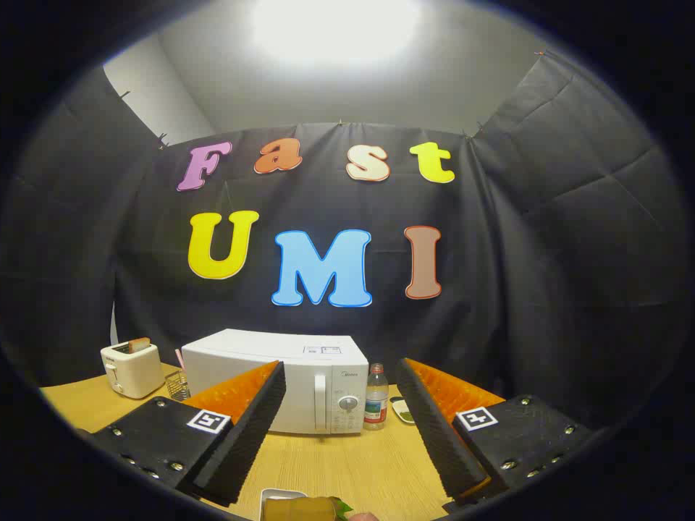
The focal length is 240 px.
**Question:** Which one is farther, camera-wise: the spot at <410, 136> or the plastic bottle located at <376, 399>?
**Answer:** The spot at <410, 136> is more distant.

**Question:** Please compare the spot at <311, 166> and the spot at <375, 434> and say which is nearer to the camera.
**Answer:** It looks like the spot at <375, 434> is nearer.

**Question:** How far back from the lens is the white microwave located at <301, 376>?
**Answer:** The white microwave located at <301, 376> sits about 0.385 m away.

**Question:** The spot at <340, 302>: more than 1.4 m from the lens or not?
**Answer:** no

